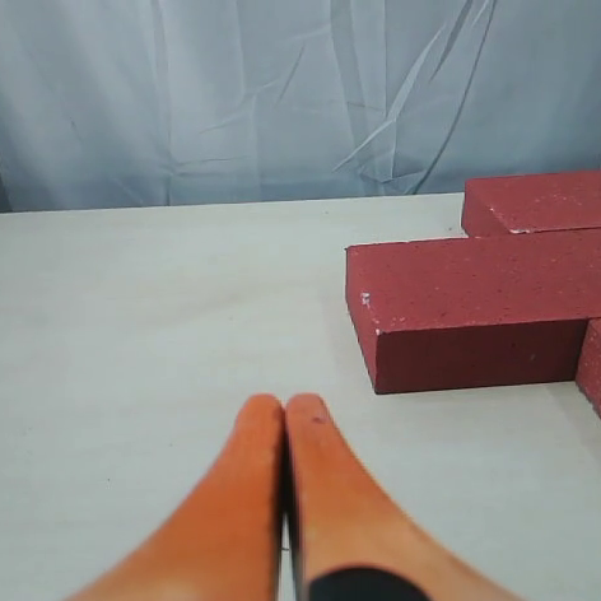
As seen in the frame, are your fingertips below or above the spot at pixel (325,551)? above
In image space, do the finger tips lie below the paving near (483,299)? yes
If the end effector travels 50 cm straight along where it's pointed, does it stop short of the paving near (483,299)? no
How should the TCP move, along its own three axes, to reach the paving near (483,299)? 0.133 m right / 0.086 m down / 0.278 m forward
